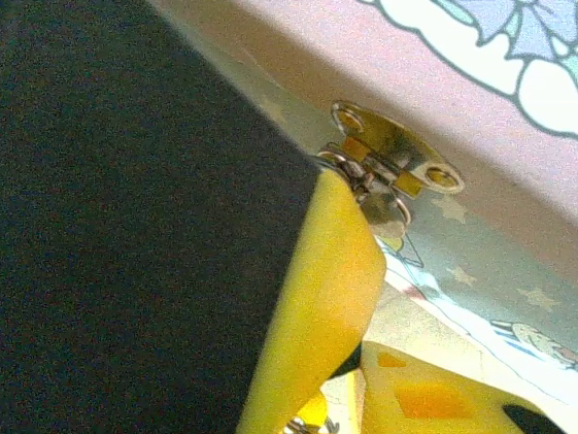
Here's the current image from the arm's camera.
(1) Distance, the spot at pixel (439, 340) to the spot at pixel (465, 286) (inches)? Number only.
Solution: 2.8
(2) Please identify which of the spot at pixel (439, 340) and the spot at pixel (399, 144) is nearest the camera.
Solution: spot at pixel (399, 144)
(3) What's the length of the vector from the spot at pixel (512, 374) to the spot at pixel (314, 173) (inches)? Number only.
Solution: 5.8
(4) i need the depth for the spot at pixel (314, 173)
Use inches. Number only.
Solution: 1.7
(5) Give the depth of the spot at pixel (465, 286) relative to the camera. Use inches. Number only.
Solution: 3.7
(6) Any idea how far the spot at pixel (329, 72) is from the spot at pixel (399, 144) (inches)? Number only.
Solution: 0.6
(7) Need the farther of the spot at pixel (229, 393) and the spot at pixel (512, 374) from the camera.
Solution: spot at pixel (512, 374)
